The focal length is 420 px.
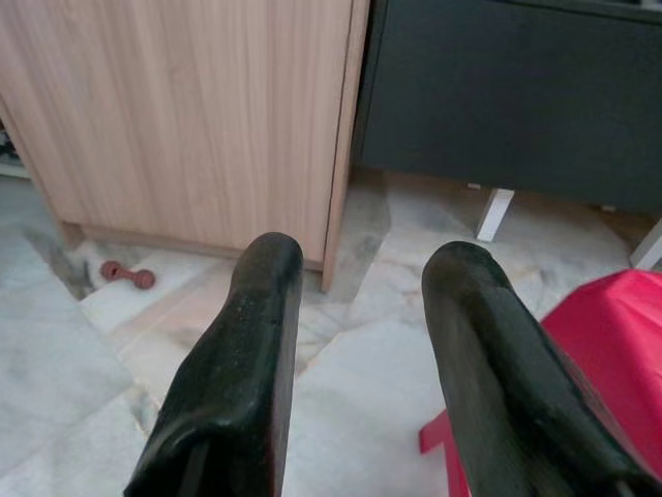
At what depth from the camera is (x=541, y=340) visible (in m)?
0.065

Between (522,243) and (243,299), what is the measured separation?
1116 millimetres

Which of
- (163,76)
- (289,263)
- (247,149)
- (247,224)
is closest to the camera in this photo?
(289,263)

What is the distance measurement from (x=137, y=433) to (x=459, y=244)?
0.688m

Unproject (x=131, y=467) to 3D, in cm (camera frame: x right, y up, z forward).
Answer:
(-28.8, -31.6, 60.2)

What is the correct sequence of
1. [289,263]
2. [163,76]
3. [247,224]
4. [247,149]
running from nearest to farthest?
[289,263] < [163,76] < [247,149] < [247,224]

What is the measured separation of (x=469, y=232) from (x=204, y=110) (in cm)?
71.7

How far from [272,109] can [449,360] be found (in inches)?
22.72

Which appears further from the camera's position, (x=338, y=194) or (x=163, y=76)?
(x=338, y=194)

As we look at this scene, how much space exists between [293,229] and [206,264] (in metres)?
0.240

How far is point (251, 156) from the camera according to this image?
0.669 m

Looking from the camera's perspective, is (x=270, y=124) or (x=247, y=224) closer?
(x=270, y=124)

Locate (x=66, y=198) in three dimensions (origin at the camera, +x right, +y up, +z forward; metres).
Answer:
(-0.496, 0.092, 0.782)

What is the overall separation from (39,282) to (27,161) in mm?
238

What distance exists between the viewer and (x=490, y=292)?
0.077 metres

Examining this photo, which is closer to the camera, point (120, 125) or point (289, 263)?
point (289, 263)

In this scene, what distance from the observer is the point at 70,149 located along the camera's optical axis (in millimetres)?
704

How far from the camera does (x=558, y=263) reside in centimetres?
102.7

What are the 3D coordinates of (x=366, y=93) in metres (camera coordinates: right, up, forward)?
(0.060, 0.271, 0.742)

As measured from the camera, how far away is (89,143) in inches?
27.19

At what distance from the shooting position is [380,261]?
3.146 ft

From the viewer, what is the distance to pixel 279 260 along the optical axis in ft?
0.299

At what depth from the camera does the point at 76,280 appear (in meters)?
0.827
